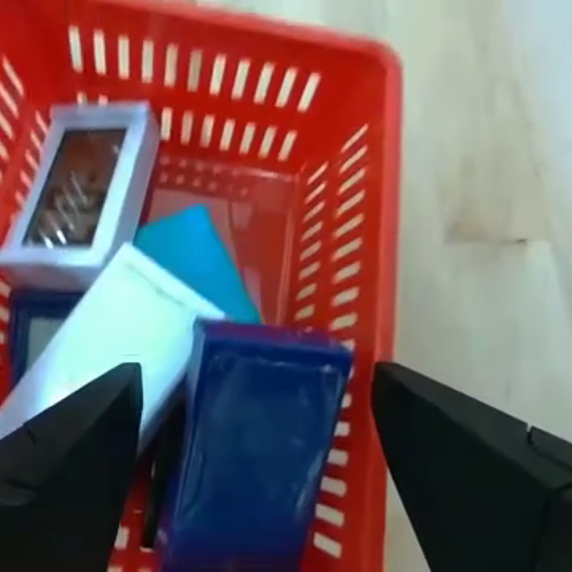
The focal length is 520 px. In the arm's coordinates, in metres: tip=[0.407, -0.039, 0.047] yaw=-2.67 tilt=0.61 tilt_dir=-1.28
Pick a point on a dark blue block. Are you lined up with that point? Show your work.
Dark blue block: pixel (248, 429)
Spot straight below the gripper: (261, 380)
Offset right in the image ≈ -0.003 m
Offset up in the image ≈ -0.010 m
Image right, in the arm's axes = (cos(yaw), sin(yaw)) = (cos(-2.67), sin(-2.67)) = (-0.891, -0.454)
Image up, in the arm's axes = (-sin(yaw), cos(yaw)) = (0.454, -0.891)
Move = offset right × image right + offset up × image up = -0.003 × (-0.891, -0.454) + (-0.010) × (0.454, -0.891) = (-0.002, 0.010) m
Target = tip + move = (0.407, -0.039) + (-0.002, 0.010) = (0.405, -0.029) m
Distance to move = √((-0.002)² + 0.010²) = 0.010 m
Lined up (within 0.02 m)? 0.010 < 0.02, so yes
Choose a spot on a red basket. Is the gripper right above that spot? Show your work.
Red basket: pixel (369, 239)
Spot straight below the gripper: (261, 380)
Offset right in the image ≈ 0.031 m
Offset up in the image ≈ 0.037 m
Image right, in the arm's axes = (cos(yaw), sin(yaw)) = (cos(-2.67), sin(-2.67)) = (-0.891, -0.454)
Image up, in the arm's axes = (-sin(yaw), cos(yaw)) = (0.454, -0.891)
Move = offset right × image right + offset up × image up = 0.031 × (-0.891, -0.454) + 0.037 × (0.454, -0.891) = (-0.011, -0.047) m
Target = tip + move = (0.407, -0.039) + (-0.011, -0.047) = (0.396, -0.086) m
Distance to move = √((-0.011)² + (-0.047)²) = 0.048 m
Lined up (within 0.02 m)? 0.048 ≥ 0.02, so no
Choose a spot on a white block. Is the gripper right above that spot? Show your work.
White block: pixel (105, 332)
Spot straight below the gripper: (261, 380)
Offset right in the image ≈ -0.035 m
Offset up in the image ≈ 0.013 m
Image right, in the arm's axes = (cos(yaw), sin(yaw)) = (cos(-2.67), sin(-2.67)) = (-0.891, -0.454)
Image up, in the arm's axes = (-sin(yaw), cos(yaw)) = (0.454, -0.891)
Move = offset right × image right + offset up × image up = -0.035 × (-0.891, -0.454) + 0.013 × (0.454, -0.891) = (0.037, 0.004) m
Target = tip + move = (0.407, -0.039) + (0.037, 0.004) = (0.444, -0.035) m
Distance to move = √(0.037² + 0.004²) = 0.037 m
Lined up (within 0.02 m)? 0.037 ≥ 0.02, so no
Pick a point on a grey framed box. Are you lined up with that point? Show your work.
Grey framed box: pixel (80, 189)
Spot straight below the gripper: (261, 380)
Offset right in the image ≈ -0.046 m
Offset up in the image ≈ 0.058 m
Image right, in the arm's axes = (cos(yaw), sin(yaw)) = (cos(-2.67), sin(-2.67)) = (-0.891, -0.454)
Image up, in the arm's axes = (-sin(yaw), cos(yaw)) = (0.454, -0.891)
Move = offset right × image right + offset up × image up = -0.046 × (-0.891, -0.454) + 0.058 × (0.454, -0.891) = (0.067, -0.031) m
Target = tip + move = (0.407, -0.039) + (0.067, -0.031) = (0.474, -0.070) m
Distance to move = √(0.067² + (-0.031)²) = 0.074 m
Lined up (within 0.02 m)? 0.074 ≥ 0.02, so no
